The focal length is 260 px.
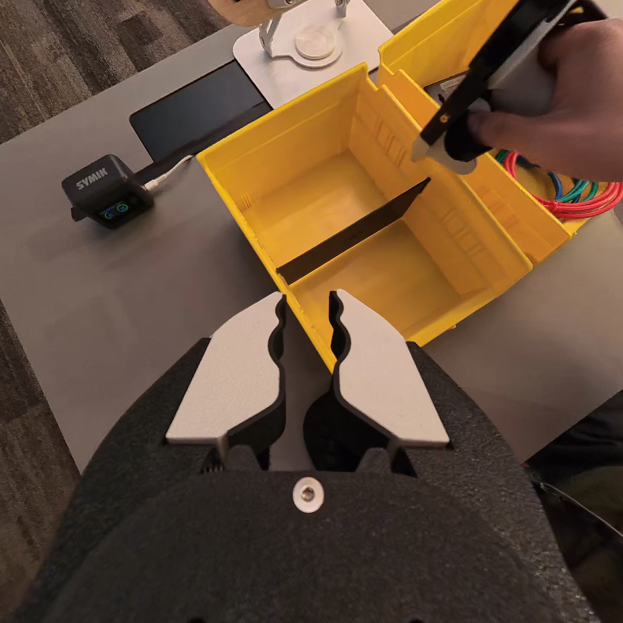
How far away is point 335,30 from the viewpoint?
1.341 ft

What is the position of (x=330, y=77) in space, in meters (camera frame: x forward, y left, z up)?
(0.399, -0.028, 0.358)

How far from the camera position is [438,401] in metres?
0.073

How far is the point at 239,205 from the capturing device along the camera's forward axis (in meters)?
0.356

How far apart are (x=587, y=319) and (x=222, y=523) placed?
47.0 cm

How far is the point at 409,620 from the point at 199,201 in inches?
16.84

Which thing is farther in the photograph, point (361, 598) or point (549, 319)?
point (549, 319)

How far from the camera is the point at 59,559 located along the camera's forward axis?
44 mm

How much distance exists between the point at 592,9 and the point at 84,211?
0.476 m

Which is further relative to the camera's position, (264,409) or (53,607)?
(264,409)

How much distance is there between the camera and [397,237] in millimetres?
358

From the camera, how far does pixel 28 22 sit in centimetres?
135.9

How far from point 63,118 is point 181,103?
0.182 meters

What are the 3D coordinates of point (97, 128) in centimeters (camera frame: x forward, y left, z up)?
(39.5, 32.4, 27.7)

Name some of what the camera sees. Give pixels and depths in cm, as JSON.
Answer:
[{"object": "lit display", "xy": [117, 210], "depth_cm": 34.1}, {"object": "grey table", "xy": [118, 303], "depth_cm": 35.0}]

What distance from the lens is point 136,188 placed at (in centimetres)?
33.1

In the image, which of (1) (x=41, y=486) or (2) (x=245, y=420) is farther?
(1) (x=41, y=486)

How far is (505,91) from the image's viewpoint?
7.20 inches
